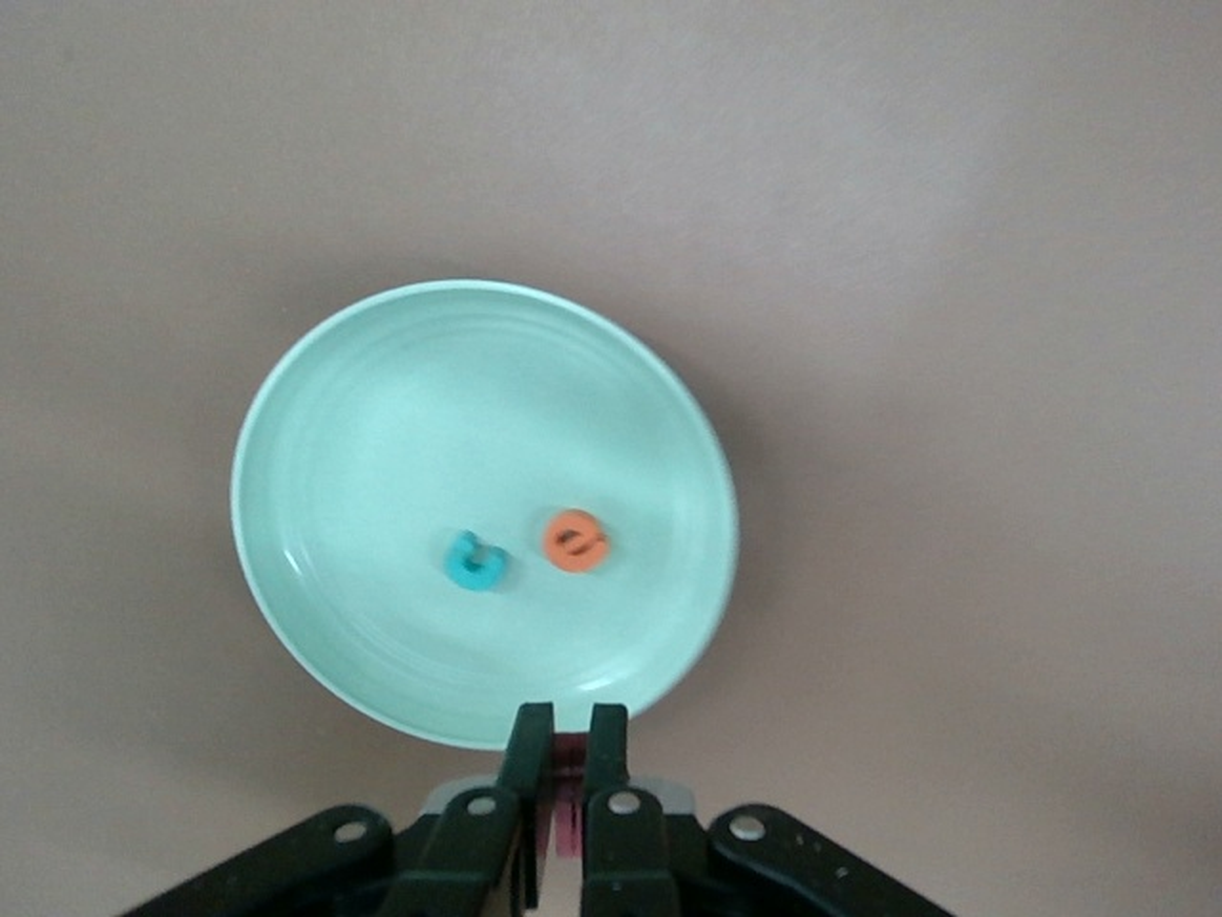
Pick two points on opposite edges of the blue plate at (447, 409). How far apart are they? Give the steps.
Real size: about 19.5 cm
Opposite edges: (242, 562), (724, 458)
Size in the image = sqrt((724 - 242)^2 + (562 - 458)^2) = 493 px
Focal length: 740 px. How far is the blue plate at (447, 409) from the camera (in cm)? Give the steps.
Distance from the camera = focal length * real size / size in the image = 740 * 19.5 / 493 = 29.3 cm
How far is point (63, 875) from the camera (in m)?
0.388
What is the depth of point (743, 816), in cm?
11.1
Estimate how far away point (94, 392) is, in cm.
30.5
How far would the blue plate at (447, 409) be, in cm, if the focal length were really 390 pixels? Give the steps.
Distance from the camera = focal length * real size / size in the image = 390 * 19.5 / 493 = 15.4 cm
